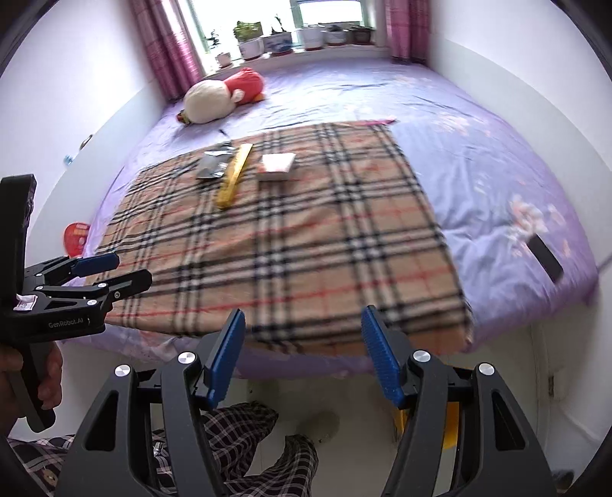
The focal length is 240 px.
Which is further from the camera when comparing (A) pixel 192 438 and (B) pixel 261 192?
(B) pixel 261 192

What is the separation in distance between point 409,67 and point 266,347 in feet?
6.53

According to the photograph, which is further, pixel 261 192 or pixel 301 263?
pixel 261 192

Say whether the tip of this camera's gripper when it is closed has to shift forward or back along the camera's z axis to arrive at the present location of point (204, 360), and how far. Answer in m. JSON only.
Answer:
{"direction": "back", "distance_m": 0.049}

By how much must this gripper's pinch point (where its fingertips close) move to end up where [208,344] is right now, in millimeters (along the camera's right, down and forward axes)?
(-43, 4, -39)

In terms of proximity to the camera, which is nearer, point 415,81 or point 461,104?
point 461,104

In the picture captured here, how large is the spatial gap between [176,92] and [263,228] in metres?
1.98

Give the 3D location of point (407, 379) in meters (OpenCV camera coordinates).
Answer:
(0.037, 0.046, 0.069)

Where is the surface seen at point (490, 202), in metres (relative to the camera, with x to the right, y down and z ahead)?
(0.581, -0.155, 0.556)

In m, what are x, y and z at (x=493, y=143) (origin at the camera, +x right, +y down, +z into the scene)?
(0.807, -0.465, 0.684)

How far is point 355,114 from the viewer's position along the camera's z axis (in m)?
0.91

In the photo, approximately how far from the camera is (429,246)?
0.23m

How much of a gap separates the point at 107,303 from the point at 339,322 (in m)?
0.19

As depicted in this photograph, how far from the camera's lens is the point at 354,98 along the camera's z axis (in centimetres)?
102.2

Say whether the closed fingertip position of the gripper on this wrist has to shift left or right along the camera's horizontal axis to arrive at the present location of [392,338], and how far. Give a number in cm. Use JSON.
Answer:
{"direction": "right", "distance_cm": 3.7}

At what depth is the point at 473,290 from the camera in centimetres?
42.8

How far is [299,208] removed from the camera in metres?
0.29

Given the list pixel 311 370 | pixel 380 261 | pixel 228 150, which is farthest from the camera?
pixel 311 370

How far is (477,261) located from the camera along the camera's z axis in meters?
0.46

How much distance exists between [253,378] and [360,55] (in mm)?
2160

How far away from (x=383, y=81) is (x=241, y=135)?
3.212 feet

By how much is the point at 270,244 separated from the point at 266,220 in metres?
0.04

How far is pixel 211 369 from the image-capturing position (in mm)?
75

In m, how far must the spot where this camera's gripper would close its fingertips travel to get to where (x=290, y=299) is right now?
0.10

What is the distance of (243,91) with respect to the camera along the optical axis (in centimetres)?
107.3

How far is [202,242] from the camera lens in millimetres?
284

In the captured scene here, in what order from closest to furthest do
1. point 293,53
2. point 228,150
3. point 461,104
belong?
point 228,150 < point 461,104 < point 293,53
